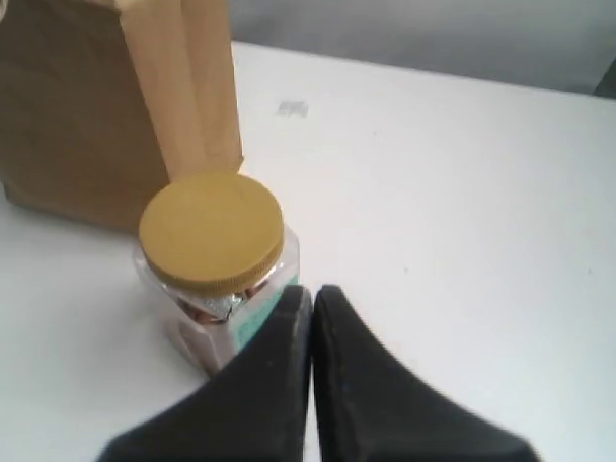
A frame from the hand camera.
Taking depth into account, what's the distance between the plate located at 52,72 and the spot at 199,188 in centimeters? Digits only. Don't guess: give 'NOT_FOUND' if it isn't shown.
NOT_FOUND
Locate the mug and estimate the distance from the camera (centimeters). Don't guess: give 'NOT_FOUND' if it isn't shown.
NOT_FOUND
